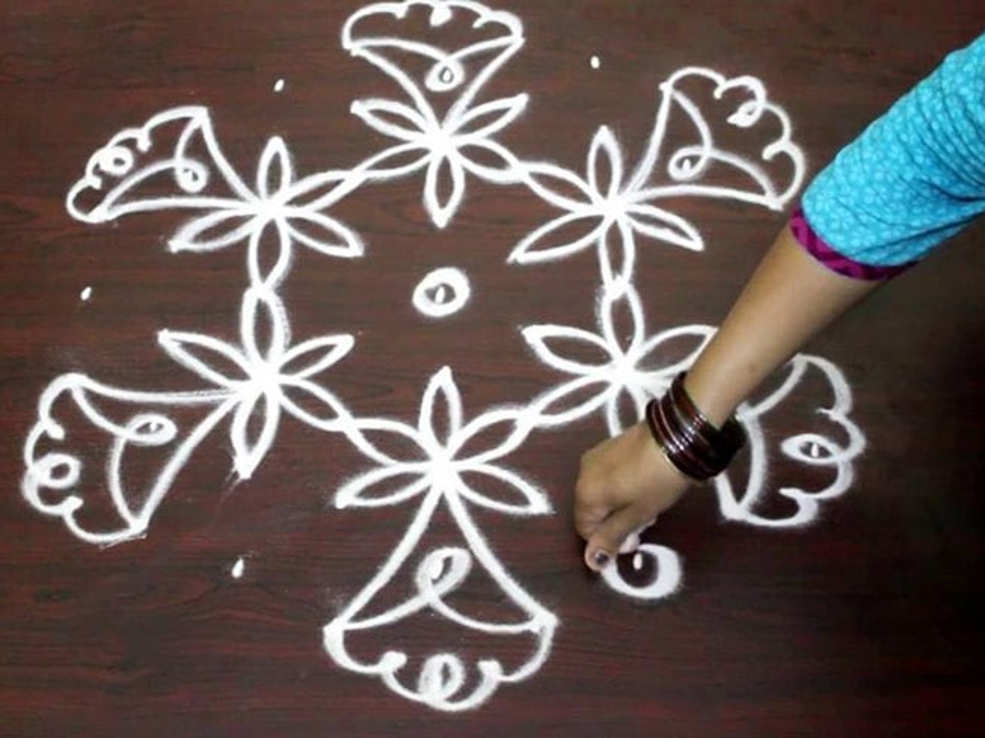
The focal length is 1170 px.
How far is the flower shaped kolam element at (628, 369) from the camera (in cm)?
86.1
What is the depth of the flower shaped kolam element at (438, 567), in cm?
78.4
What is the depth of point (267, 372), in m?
0.856
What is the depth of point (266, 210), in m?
0.922
